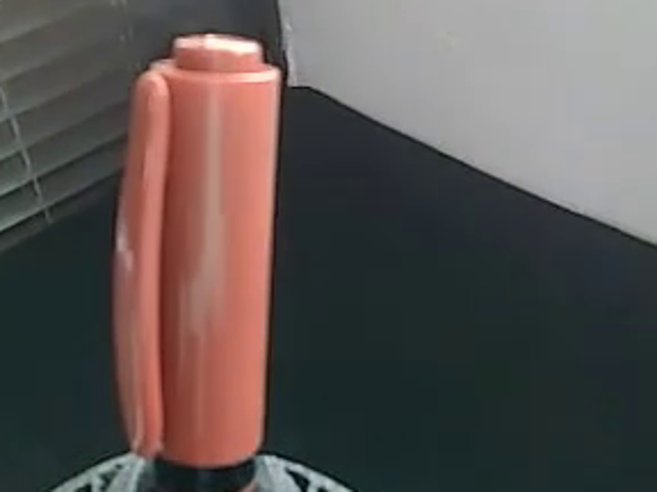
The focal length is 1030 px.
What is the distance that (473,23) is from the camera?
0.633 m

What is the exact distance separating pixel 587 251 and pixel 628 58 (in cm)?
11.1

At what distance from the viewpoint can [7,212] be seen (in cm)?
73.6

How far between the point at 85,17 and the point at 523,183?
326 mm

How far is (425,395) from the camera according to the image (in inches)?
20.39

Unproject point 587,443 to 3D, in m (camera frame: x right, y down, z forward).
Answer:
(0.120, 0.092, 0.478)

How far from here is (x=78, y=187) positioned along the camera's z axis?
77.0 centimetres

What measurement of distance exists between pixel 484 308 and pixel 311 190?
0.566ft

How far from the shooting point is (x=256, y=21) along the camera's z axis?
820mm

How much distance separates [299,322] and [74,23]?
0.297m

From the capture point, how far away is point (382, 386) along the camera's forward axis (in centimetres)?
52.7

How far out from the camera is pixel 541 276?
58.4cm

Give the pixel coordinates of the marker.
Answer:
[206, 256]

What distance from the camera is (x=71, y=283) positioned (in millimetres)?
665

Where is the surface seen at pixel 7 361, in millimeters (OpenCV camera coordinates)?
(-193, 69, 607)
